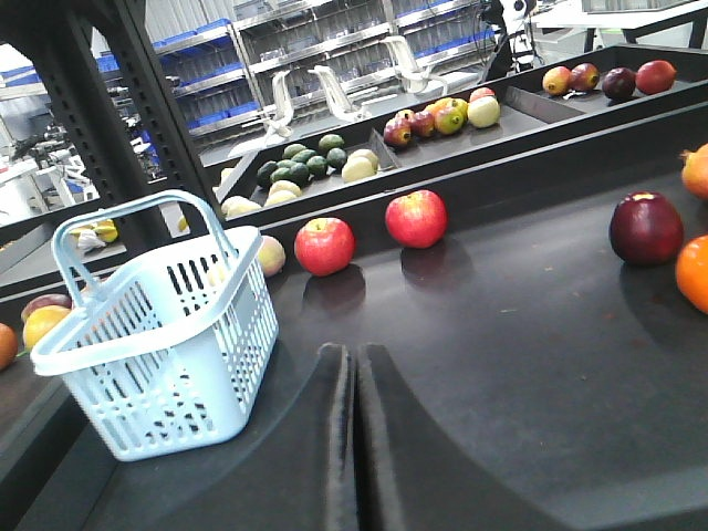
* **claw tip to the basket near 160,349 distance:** 16.4 inches
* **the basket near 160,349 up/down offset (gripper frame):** down 7.5 inches
